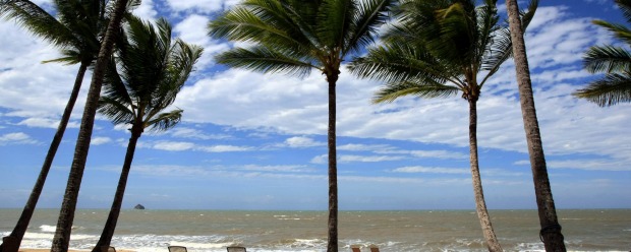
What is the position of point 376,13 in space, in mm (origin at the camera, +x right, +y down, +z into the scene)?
(1293, -2402, 10461)

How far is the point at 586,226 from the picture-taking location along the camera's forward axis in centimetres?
4569

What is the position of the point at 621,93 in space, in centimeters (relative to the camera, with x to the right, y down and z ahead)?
(748, -78, 1198)

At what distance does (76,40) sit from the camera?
12055 mm

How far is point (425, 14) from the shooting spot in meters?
10.5

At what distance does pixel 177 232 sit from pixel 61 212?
34.3 metres

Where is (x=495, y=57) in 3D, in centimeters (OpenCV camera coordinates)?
(402, -154, 1097)

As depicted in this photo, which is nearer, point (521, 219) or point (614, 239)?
point (614, 239)

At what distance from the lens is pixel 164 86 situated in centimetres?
1309

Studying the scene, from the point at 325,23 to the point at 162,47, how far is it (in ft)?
18.2

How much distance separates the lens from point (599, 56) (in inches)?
450

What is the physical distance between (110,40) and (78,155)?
204 cm

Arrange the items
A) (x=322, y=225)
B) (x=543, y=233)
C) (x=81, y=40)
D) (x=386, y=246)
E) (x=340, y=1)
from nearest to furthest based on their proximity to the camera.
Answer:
(x=543, y=233) → (x=340, y=1) → (x=81, y=40) → (x=386, y=246) → (x=322, y=225)

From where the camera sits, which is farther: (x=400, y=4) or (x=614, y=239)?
(x=614, y=239)

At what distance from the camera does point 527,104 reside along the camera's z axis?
6.03 meters

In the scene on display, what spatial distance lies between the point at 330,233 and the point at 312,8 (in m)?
4.70

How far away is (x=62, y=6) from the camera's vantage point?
1205cm

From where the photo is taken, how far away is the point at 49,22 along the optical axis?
11391mm

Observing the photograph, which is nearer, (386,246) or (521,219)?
(386,246)

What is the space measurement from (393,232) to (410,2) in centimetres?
2990

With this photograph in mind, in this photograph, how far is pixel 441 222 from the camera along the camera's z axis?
56500mm

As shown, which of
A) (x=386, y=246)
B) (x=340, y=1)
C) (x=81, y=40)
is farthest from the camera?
(x=386, y=246)

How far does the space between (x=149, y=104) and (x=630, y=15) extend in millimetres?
11873
